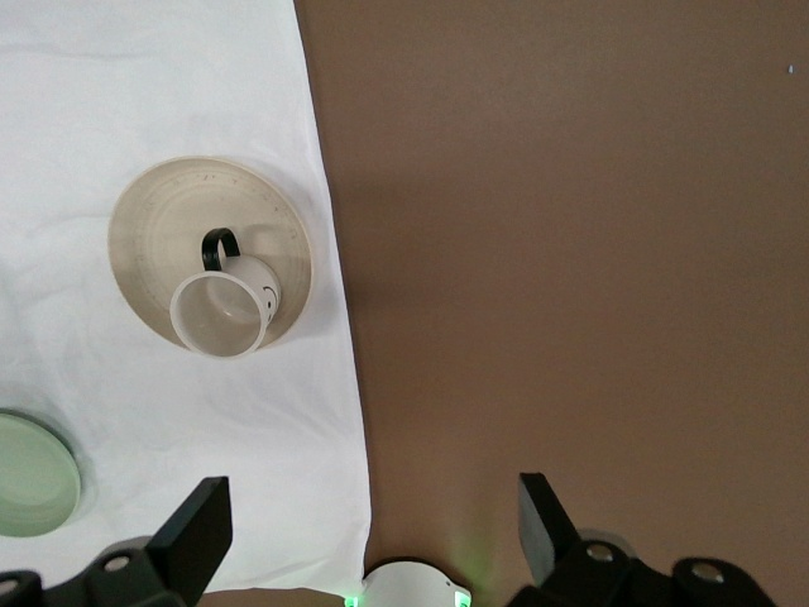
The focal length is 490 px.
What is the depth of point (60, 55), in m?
0.49
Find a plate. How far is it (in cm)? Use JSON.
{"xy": [41, 483], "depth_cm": 67.1}
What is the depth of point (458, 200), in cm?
53.2
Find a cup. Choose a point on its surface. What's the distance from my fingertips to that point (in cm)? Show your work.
Where the fingertips would meet: at (375, 483), depth ≈ 16.4 cm
Cup: at (223, 309), depth ≈ 56.9 cm
Ahead = object depth − fingertip depth = 56.9 − 16.4 = 40.5 cm
Right of the fingertips ≈ -20.4 cm
Down from the fingertips ≈ -5.5 cm
Total distance = √(ahead² + right² + down²) = √(40.5² + (-20.4)² + (-5.5)²) = 45.7 cm
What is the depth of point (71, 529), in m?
0.70
